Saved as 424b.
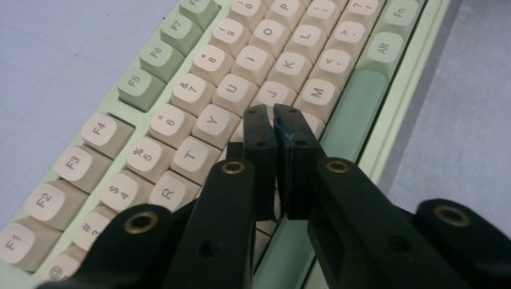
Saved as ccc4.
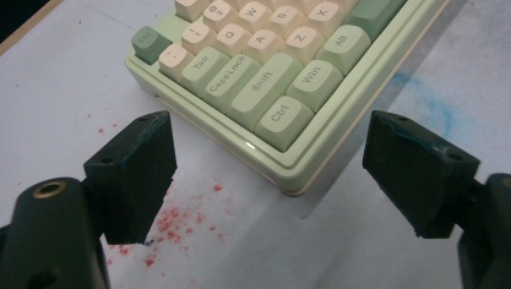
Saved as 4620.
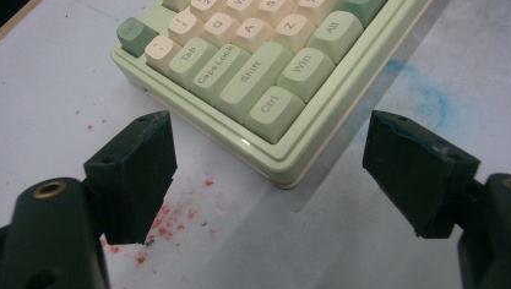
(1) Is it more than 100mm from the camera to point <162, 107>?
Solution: yes
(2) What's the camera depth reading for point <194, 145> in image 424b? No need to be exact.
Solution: 120mm
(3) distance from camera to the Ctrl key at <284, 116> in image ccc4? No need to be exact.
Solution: 114mm
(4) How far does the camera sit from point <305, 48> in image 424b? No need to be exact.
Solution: 133mm
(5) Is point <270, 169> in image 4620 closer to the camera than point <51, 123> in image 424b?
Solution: yes
